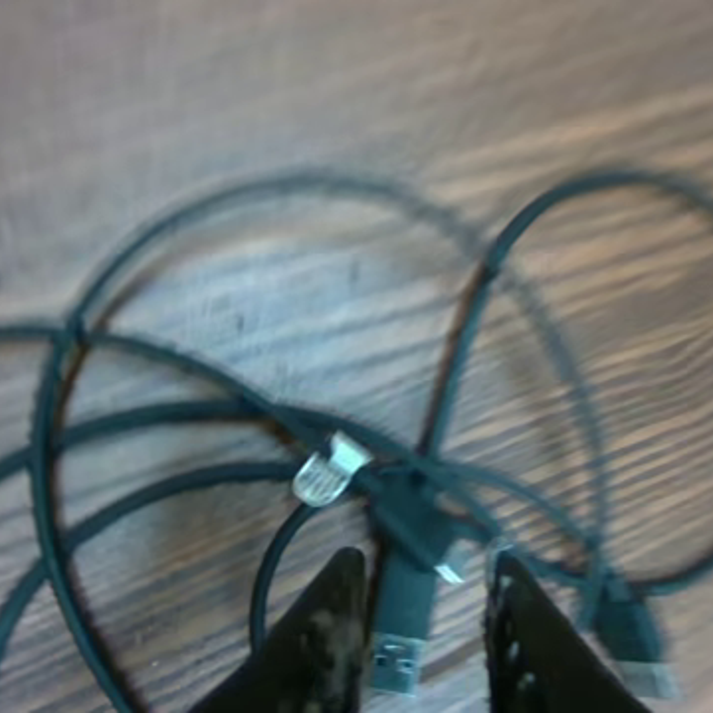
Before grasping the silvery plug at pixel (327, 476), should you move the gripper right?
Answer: No
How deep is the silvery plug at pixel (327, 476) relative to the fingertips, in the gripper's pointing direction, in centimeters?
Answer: 4.4 cm
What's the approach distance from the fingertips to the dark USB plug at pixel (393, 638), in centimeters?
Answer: 3.0 cm
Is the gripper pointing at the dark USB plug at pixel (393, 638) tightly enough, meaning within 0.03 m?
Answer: No
